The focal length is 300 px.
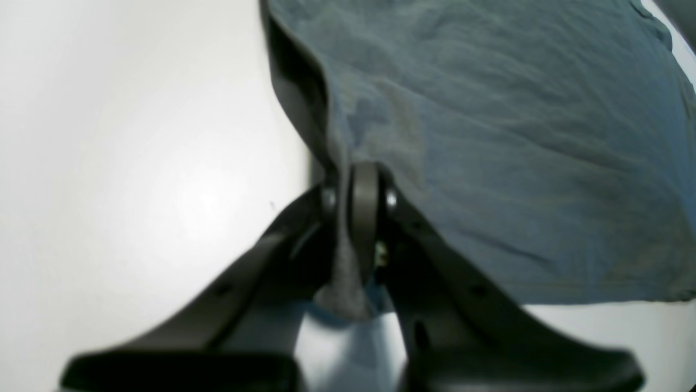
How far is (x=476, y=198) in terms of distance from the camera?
16.3 centimetres

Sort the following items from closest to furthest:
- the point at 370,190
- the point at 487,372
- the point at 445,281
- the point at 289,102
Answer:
the point at 487,372 → the point at 445,281 → the point at 370,190 → the point at 289,102

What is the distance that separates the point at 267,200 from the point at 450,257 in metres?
0.09

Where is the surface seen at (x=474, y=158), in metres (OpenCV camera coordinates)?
(0.070, -0.024, 0.171)

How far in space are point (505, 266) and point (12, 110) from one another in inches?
8.76

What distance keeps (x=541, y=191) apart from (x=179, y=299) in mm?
202

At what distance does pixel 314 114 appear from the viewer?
0.457 feet

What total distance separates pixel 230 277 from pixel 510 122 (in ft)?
0.61

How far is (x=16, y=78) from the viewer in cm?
10.5

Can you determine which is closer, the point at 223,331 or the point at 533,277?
the point at 223,331

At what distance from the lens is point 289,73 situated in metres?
0.14

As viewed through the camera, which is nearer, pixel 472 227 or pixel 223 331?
pixel 223 331

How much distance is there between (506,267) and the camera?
160mm

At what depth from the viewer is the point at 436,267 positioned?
0.226ft

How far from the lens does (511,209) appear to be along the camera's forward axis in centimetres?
16.8

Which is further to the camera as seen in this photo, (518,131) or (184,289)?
(518,131)

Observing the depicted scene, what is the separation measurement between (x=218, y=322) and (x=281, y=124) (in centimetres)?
10.4

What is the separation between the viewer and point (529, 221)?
6.68 inches

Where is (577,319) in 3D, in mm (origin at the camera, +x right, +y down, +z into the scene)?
(133, 71, 174)

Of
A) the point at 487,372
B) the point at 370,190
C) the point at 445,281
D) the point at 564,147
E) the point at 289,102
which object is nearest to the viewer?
the point at 487,372

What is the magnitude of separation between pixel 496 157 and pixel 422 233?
4.74 inches

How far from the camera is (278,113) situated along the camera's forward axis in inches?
5.52

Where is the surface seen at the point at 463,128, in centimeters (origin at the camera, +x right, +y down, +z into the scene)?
(6.4, -4.1, 17.2)
